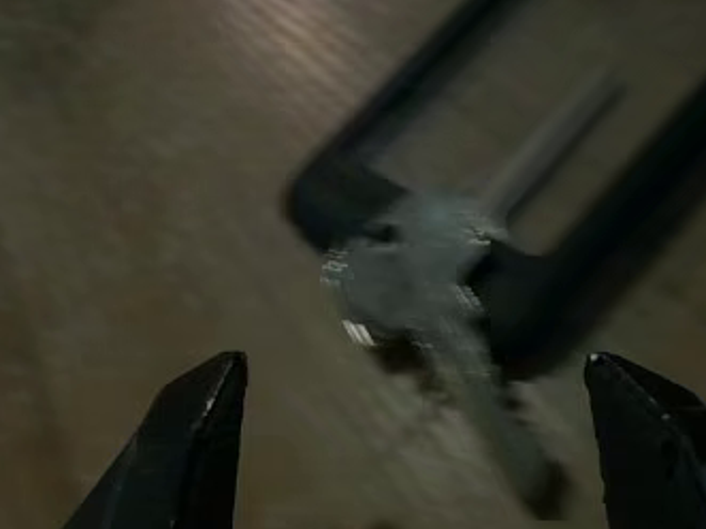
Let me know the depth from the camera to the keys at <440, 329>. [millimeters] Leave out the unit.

134

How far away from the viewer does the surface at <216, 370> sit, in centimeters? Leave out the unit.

10.5

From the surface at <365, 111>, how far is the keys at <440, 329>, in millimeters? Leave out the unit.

61

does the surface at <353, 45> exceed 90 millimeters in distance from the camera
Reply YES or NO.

YES.

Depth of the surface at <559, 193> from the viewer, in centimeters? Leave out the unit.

14.4

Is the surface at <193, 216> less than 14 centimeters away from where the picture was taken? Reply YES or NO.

NO.

